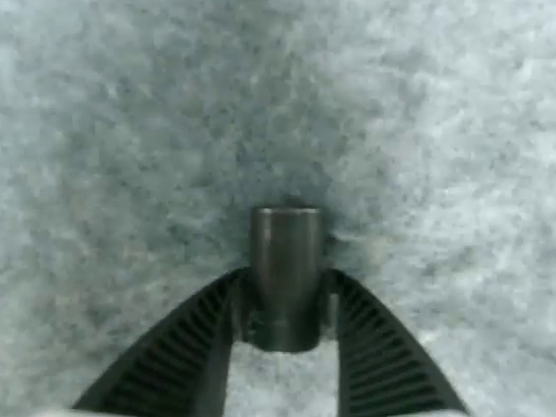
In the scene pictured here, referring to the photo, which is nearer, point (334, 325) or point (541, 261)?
point (334, 325)

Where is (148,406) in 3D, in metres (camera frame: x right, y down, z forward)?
(-0.023, 0.034, 0.082)

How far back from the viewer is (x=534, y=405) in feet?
0.48

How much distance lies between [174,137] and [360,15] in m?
0.07

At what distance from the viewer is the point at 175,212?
0.14 meters

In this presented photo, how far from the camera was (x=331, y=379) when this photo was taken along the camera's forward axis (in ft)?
0.50

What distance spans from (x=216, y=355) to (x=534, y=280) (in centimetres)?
10.1

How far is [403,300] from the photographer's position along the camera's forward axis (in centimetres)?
14.6

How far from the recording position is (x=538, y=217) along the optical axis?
13.9 cm

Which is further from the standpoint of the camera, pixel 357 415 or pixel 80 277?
pixel 80 277

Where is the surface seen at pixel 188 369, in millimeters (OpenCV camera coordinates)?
(-17, 31, 91)

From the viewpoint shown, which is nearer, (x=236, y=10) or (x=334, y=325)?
(x=334, y=325)

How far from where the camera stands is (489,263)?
141 mm

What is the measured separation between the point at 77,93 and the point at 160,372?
9.2 cm

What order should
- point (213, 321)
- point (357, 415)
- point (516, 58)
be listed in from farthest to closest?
point (516, 58) → point (213, 321) → point (357, 415)

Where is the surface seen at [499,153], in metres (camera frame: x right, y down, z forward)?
(0.067, -0.017, 0.137)

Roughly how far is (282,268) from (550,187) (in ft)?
0.28

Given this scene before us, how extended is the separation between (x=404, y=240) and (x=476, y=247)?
0.02 m

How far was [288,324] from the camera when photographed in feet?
0.39

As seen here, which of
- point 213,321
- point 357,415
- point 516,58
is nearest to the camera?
point 357,415

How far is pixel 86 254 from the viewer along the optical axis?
0.15 meters

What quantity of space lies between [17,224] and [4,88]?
42 mm

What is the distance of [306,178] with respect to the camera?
0.466ft
